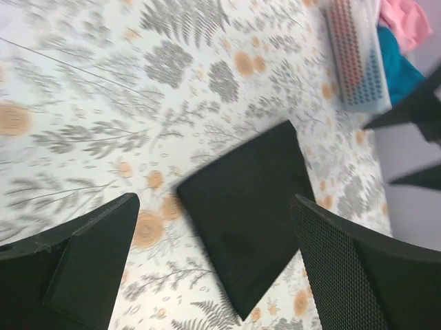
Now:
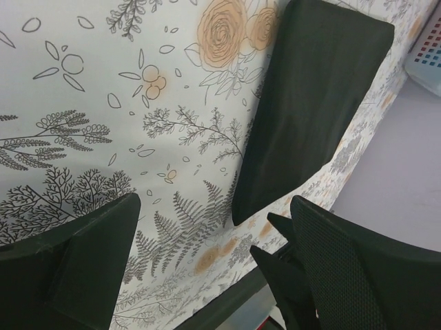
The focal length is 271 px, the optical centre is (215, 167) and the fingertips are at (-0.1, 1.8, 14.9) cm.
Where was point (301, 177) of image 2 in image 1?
[281, 260]
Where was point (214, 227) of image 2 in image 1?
[228, 329]
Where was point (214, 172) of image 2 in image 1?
[196, 293]
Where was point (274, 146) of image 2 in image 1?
[229, 255]
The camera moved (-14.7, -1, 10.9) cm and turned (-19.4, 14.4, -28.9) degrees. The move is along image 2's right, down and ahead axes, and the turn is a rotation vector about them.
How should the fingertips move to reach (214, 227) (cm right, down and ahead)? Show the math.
Same point in image 1: (228, 329)
Lens distortion: small
Corrected for the turn = (228, 329) rotated by (19.4, -14.4, 28.9) degrees = (111, 201)
Shift in x = 111 - 214 = -103 px
Pixels from centre = 111 - 215 = -104 px
Depth = (focal length × move right - pixels from centre × move ahead) / shift = (271 × (-14.7) - (-104) × 10.9) / (-103) = (-3983.7 - (-1133.6)) / (-103) = -2850.1 / (-103) = 27.7 cm
Right of the camera = (x - centre x) × depth / focal length = (214 - 215) × 27.7 / 271 = -0.1 cm
Down from the camera = (y - centre y) × depth / focal length = (227 - 167) × 27.7 / 271 = 6.1 cm
From the fingertips = (right, down, depth) - fingertips = (-0.1, 6.1, 27.7) - (-0.1, 1.8, 14.9) = (0.0, 4.3, 12.8) cm
Between the fingers? no
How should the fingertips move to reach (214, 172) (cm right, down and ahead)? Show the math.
Same point in image 1: (196, 293)
Lens distortion: small
Corrected for the turn = (196, 293) rotated by (19.4, -14.4, 28.9) degrees = (95, 161)
Shift in x = 95 - 214 = -119 px
Pixels from centre = 95 - 215 = -120 px
Depth = (focal length × move right - pixels from centre × move ahead) / shift = (271 × (-14.7) - (-120) × 10.9) / (-119) = (-3983.7 - (-1308)) / (-119) = -2675.7 / (-119) = 22.5 cm
Right of the camera = (x - centre x) × depth / focal length = (214 - 215) × 22.5 / 271 = -0.1 cm
Down from the camera = (y - centre y) × depth / focal length = (172 - 167) × 22.5 / 271 = 0.4 cm
From the fingertips = (right, down, depth) - fingertips = (-0.1, 0.4, 22.5) - (-0.1, 1.8, 14.9) = (0.0, -1.4, 7.6) cm
Between the fingers? no
